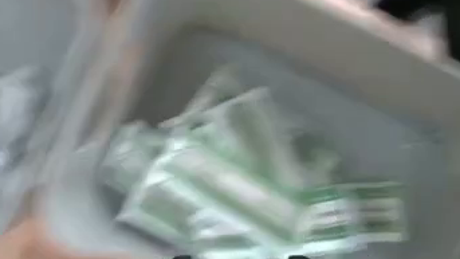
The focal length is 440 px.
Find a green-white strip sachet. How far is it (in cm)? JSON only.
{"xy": [378, 195], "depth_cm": 24.8}
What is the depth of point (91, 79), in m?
0.177
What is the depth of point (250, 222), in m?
0.218
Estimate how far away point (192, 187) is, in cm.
21.4
